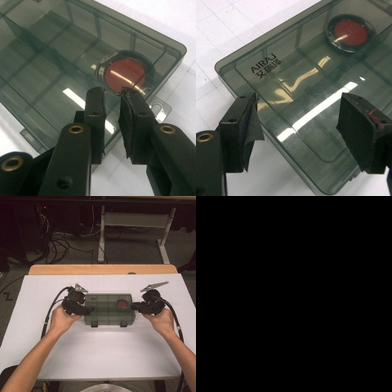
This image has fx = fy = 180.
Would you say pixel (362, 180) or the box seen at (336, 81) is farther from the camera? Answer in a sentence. The box seen at (336, 81), it's more distant.
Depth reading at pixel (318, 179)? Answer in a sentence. The camera is 12.2 centimetres from pixel (318, 179).
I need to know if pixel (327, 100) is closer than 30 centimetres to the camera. yes
